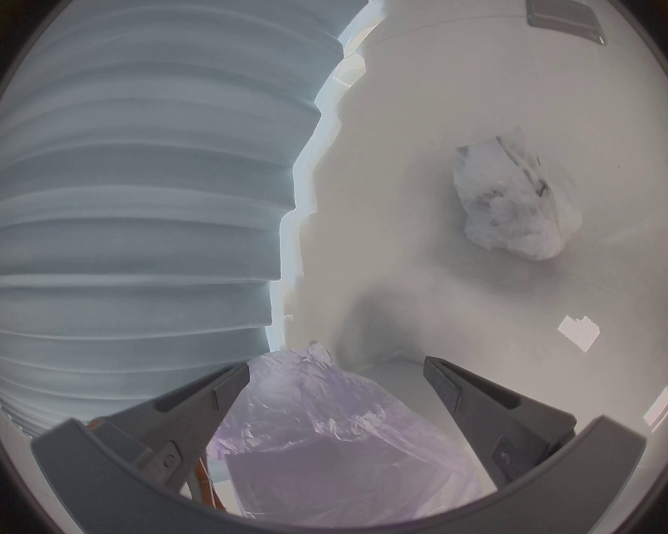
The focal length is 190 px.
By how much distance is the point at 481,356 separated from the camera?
16.5 centimetres

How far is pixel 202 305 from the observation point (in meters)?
0.53

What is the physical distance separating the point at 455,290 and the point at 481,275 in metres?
0.04

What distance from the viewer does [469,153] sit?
10.4 cm

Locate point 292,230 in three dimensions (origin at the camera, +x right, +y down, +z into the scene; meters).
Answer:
(-0.127, -0.113, 0.577)

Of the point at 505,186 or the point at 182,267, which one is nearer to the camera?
the point at 505,186

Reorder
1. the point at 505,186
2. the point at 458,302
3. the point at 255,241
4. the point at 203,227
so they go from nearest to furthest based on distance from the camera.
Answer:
the point at 505,186 → the point at 458,302 → the point at 203,227 → the point at 255,241

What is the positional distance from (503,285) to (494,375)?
10.0 centimetres

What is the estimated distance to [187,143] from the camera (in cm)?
33.9

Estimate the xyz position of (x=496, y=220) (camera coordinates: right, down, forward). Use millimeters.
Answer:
(136, -40, 128)

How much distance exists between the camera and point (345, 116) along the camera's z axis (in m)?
0.36

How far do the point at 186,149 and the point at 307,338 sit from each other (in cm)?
57.8

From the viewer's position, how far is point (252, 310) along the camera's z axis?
61.1 cm

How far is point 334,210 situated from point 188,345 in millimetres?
685

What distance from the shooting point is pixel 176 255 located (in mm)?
404

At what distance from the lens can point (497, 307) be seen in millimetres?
157

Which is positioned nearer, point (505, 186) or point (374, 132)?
point (505, 186)

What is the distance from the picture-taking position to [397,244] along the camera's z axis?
26.7 cm

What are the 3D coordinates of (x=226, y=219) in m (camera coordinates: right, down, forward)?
(-0.297, -0.131, 0.482)

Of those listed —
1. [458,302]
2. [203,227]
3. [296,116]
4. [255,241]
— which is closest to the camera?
[458,302]

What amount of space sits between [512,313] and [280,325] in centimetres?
68.0

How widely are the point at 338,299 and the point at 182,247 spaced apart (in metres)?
0.42
